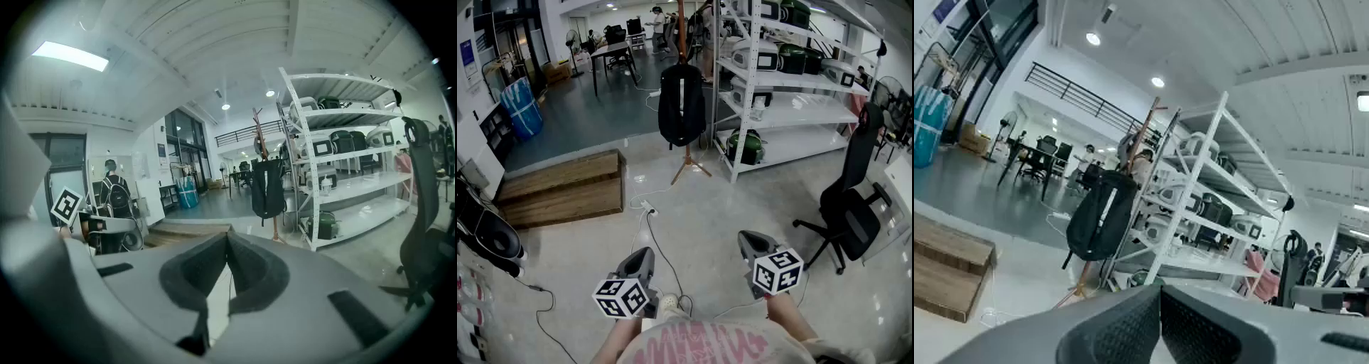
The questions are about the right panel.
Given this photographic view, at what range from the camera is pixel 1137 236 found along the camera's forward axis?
1.569 meters

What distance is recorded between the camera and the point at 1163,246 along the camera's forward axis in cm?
116.4

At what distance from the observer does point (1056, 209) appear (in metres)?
2.691

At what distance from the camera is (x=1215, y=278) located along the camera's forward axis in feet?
8.186

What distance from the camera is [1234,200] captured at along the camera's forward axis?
2222mm

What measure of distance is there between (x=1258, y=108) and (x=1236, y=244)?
2165 mm

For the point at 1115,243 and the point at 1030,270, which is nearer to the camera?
the point at 1115,243

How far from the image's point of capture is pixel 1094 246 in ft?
3.270

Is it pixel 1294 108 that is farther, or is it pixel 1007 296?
pixel 1294 108

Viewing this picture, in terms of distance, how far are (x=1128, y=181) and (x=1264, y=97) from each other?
90.61 inches

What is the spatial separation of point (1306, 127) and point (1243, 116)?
3.356 ft

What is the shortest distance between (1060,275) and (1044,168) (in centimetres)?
341.3

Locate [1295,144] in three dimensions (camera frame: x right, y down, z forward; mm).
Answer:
(2729, -736, 2581)

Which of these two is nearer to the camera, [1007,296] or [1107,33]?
[1007,296]

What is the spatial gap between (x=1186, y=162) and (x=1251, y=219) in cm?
102.7

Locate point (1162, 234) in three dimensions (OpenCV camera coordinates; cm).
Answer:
(17.1, 43.0, 143.6)

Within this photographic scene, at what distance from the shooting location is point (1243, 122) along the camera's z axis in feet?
9.451

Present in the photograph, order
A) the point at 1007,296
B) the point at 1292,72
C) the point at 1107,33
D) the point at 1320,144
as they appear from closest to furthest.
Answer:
1. the point at 1007,296
2. the point at 1292,72
3. the point at 1320,144
4. the point at 1107,33

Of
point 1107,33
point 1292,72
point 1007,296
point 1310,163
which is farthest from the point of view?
point 1107,33

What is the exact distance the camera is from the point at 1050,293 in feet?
3.978

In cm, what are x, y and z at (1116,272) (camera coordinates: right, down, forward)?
(-26.2, 91.8, 170.3)

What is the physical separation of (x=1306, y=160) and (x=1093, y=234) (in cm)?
368.7

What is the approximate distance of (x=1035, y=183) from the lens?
392.6cm
